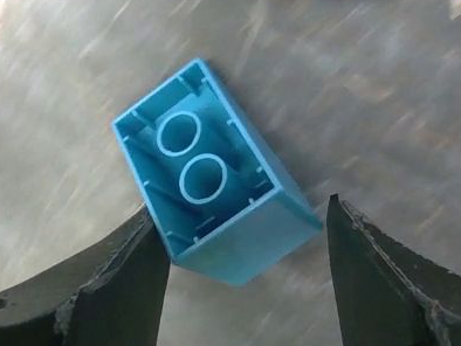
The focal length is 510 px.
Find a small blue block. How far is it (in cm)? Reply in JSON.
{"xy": [233, 215], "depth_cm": 12.9}
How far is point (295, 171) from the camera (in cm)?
15.3
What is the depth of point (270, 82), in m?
0.15
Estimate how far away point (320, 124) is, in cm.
15.0
